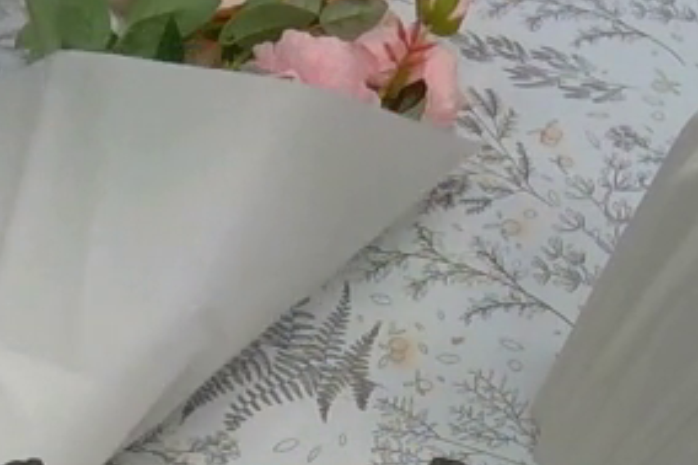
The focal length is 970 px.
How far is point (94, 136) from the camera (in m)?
0.391
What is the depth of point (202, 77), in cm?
39.4
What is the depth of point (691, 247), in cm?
28.0
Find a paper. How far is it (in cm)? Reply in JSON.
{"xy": [101, 222], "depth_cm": 38.3}
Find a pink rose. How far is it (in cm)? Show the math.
Pixel: (325, 62)
Opposite edges: (261, 44), (368, 74)
Apparent size = sqrt((368 - 261)**2 + (74 - 44)**2) = 111 px
Actual size ~ 5.4 cm
Distance = focal length * actual size / apparent size = 970 * 5.4 / 111 = 47.2 cm
